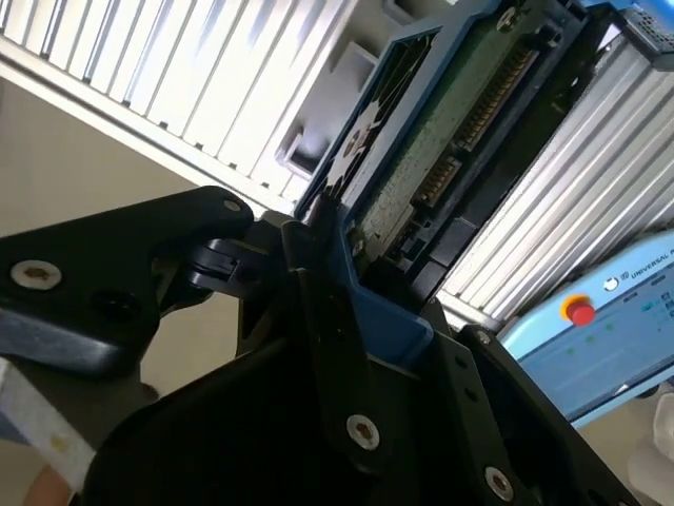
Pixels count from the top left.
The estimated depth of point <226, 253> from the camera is 10.5 cm.
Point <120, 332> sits 6.5 cm from the camera.
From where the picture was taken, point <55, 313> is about 6.2 cm away.
